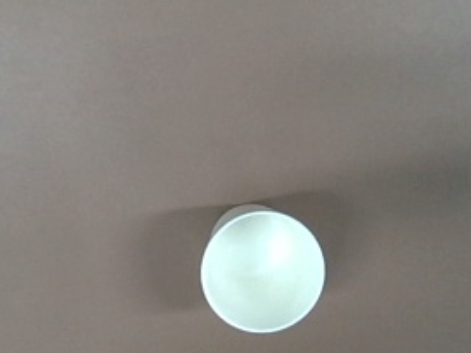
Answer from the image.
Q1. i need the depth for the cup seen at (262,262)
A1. 47.3cm

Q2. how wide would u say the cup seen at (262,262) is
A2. 7.6cm

